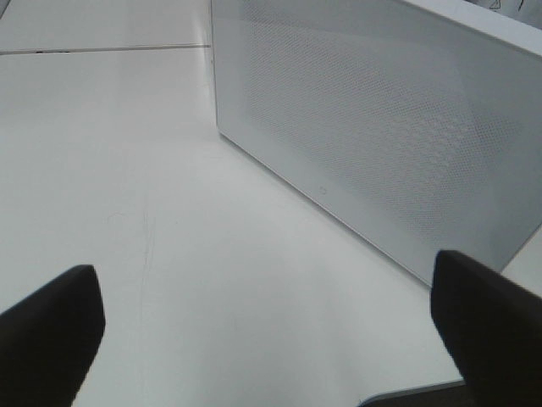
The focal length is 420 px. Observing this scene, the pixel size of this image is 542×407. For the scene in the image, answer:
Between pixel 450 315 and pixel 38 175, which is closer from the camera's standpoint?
pixel 450 315

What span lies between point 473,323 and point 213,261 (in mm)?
348

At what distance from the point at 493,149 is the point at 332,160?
15.8 cm

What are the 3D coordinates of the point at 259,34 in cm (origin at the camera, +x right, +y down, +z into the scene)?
(-0.9, -14.1, 39.4)

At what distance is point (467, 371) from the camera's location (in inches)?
4.17

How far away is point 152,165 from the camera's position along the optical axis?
51.9 centimetres

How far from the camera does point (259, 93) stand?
0.443 meters

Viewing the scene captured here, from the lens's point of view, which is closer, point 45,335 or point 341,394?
point 45,335

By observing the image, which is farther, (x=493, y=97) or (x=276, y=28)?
(x=276, y=28)

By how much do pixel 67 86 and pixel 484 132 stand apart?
57.0cm

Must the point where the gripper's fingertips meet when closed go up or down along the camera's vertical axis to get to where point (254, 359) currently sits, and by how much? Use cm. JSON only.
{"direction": "down", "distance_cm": 11.9}

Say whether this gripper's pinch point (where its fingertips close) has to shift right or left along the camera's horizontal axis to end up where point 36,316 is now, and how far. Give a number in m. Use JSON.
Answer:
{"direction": "left", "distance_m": 0.050}

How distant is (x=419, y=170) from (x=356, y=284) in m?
0.141

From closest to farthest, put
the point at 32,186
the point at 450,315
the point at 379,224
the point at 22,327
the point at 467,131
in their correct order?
1. the point at 22,327
2. the point at 450,315
3. the point at 467,131
4. the point at 379,224
5. the point at 32,186

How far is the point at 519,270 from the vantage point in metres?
0.438

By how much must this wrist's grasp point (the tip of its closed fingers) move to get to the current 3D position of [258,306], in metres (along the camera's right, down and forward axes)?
(-0.010, 0.084, 0.278)

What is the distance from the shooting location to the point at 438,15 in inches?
10.28

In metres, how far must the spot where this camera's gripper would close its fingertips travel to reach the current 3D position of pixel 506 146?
0.224

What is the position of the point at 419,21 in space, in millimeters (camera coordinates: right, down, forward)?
(97, -106, 273)

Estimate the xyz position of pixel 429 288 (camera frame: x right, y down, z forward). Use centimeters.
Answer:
(16.0, 10.3, 41.9)

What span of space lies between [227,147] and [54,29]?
0.430m

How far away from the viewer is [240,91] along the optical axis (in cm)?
46.6

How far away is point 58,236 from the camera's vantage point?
444mm

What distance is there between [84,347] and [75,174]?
0.440 metres

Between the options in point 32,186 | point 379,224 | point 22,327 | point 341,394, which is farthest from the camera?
point 32,186

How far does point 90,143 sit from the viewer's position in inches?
21.32

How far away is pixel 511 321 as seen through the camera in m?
0.087
